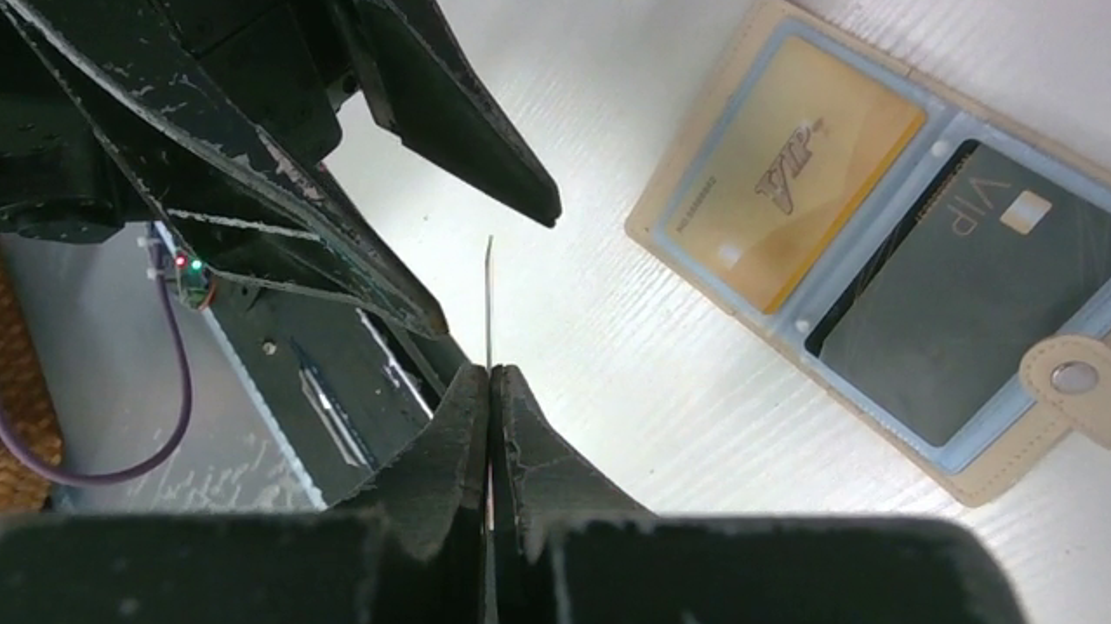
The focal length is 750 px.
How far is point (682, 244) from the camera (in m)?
0.296
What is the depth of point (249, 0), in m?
0.189
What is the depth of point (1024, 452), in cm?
23.0
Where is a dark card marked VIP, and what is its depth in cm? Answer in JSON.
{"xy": [972, 292], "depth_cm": 23.3}
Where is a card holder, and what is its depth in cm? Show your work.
Position in the image: (981, 485)
Edge pixels: (847, 406), (1003, 115)
Apparent size = √((1003 − 847)² + (406 − 115)²) = 330 px
True size ≈ 10.4 cm
Distance = focal length × true size / apparent size = 750 × 10.4 / 330 = 23.6 cm
